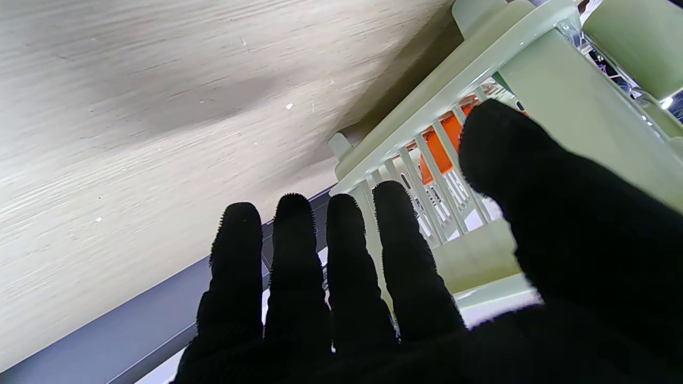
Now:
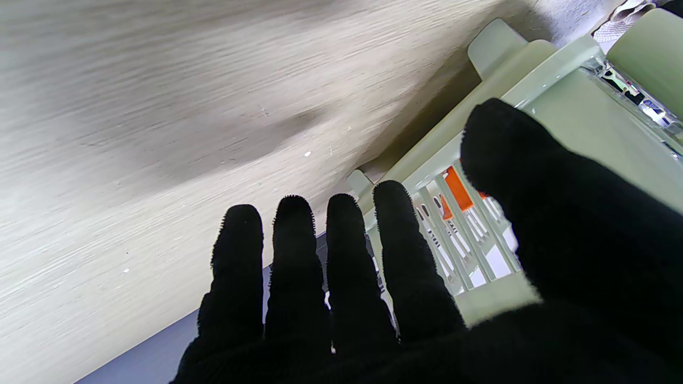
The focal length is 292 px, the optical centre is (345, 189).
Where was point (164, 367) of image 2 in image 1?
[140, 332]
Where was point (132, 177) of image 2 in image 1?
[106, 106]
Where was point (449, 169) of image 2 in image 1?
[429, 129]
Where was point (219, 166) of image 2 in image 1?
[198, 106]
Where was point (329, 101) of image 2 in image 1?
[313, 45]
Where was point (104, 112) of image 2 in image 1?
[76, 19]
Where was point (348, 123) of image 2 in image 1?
[331, 76]
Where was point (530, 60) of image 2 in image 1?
[509, 18]
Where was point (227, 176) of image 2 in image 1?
[206, 120]
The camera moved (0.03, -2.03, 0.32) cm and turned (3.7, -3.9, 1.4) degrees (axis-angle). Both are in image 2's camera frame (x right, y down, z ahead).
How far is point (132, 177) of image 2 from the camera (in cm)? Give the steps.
Same point in image 1: (106, 106)
Lens distortion: small
Corrected for the turn = (106, 106) rotated by (-3.7, 3.9, -1.4) degrees = (139, 135)
Shift in y = 135 - 177 = -42 px
Pixels from centre = 135 - 189 = -54 px
Depth = (focal length · move down - pixels from centre · move ahead) / shift = (292 · (-2.03) - (-54) · 0.32) / (-42) = (-592.76 - (-17.28)) / (-42) = -575.48 / (-42) = 13.7 cm
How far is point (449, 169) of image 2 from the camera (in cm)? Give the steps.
Same point in image 1: (429, 129)
Lens distortion: small
Corrected for the turn = (429, 129) rotated by (-3.7, 3.9, -1.4) degrees = (449, 145)
Shift in y = 145 - 169 = -24 px
Pixels from centre = 145 - 189 = -44 px
Depth = (focal length · move down - pixels from centre · move ahead) / shift = (292 · (-2.03) - (-44) · 0.32) / (-24) = (-592.76 - (-14.08)) / (-24) = -578.68 / (-24) = 24.1 cm
